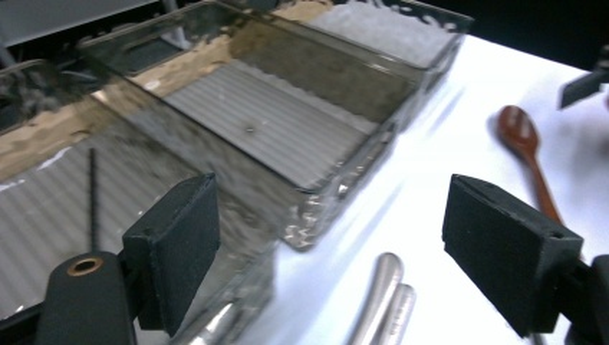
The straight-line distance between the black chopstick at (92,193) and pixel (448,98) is 0.389 m.
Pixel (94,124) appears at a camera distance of 0.290 m.
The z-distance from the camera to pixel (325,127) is 0.331 m.
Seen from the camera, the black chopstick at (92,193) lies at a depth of 0.259 m.
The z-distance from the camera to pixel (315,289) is 0.219 m.
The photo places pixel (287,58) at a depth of 0.344 m.
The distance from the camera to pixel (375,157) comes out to 0.266 m.
